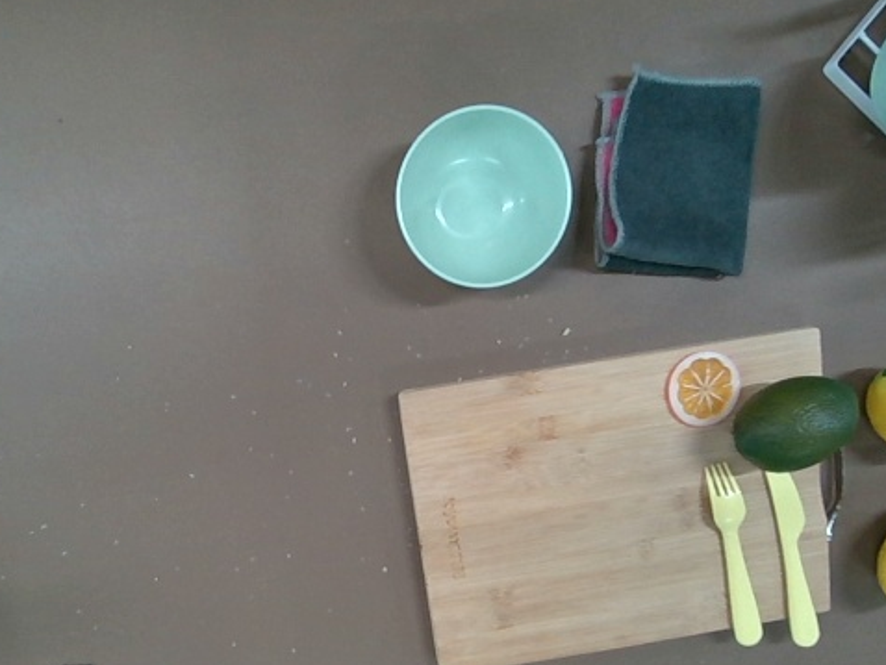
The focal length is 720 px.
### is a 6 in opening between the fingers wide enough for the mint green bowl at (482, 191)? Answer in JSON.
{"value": true}

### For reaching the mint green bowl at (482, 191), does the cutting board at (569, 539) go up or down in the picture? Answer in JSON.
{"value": "up"}

